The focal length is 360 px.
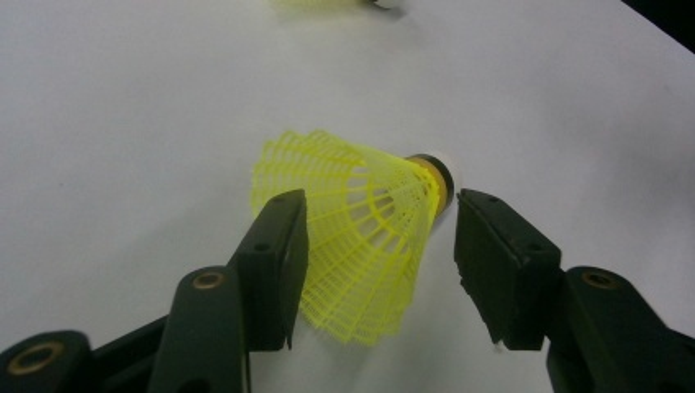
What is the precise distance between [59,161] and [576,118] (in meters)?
0.270

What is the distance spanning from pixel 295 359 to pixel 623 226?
0.617 feet

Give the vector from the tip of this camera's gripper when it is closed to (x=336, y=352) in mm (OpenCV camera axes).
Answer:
(-13, 46, 9)

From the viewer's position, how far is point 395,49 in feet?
0.673

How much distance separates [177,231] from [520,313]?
110mm

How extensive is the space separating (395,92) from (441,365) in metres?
0.132

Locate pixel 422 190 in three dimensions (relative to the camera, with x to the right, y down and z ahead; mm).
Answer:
(21, -2, 103)

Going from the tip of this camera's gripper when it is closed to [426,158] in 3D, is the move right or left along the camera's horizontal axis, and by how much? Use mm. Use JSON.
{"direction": "right", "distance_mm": 20}

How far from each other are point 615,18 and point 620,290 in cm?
35.0

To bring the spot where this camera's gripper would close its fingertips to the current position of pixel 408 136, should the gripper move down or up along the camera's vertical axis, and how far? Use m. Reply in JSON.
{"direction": "up", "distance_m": 0.037}

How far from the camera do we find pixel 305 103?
16.8 centimetres

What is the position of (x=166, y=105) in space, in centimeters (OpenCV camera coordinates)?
(-7.5, -3.8, 14.6)

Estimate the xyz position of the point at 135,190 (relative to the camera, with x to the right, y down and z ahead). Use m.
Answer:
(-0.076, -0.002, 0.127)

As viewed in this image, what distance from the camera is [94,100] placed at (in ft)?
0.453

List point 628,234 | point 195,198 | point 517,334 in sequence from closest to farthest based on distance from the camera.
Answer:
point 517,334 < point 195,198 < point 628,234

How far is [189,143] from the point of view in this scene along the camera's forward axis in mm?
142

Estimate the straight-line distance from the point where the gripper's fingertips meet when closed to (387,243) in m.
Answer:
0.026

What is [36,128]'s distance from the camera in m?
0.127

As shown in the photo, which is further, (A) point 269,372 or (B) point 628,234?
(B) point 628,234

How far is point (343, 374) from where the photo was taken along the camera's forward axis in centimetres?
12.0

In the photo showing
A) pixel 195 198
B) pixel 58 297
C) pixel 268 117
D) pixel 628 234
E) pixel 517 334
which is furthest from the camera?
pixel 628 234

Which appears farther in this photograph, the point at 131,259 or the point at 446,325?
the point at 446,325

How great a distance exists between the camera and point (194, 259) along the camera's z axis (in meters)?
0.123

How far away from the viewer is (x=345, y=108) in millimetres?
173

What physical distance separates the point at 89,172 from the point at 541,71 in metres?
0.261

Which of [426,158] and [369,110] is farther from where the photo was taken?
[369,110]

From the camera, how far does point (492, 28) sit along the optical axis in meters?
0.245
